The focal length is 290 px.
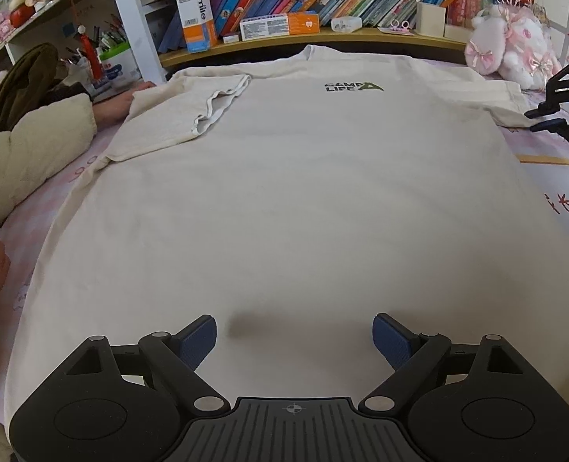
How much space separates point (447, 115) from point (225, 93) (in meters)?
0.284

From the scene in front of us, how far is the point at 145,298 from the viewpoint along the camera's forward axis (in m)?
0.185

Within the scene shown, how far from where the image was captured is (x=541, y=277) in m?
0.153

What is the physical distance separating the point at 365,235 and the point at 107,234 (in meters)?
0.221

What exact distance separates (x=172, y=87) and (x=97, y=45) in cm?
42.4

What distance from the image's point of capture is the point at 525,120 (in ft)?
0.923

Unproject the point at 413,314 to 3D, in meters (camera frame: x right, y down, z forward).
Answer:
(0.076, 0.049, 0.156)

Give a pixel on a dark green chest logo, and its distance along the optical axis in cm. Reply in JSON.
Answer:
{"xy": [353, 86], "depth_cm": 34.8}

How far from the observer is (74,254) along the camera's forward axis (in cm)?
22.5

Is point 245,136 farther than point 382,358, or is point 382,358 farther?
point 245,136

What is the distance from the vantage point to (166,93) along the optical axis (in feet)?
1.285

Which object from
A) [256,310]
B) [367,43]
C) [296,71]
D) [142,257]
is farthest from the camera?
[367,43]

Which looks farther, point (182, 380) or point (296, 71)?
point (296, 71)

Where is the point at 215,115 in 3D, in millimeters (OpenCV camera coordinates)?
(-86, -144, 336)

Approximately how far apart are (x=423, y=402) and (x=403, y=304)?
0.375ft

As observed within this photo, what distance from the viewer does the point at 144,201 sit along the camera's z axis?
0.829 ft

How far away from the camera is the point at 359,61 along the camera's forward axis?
405 millimetres

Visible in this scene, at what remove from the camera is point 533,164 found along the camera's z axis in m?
0.232
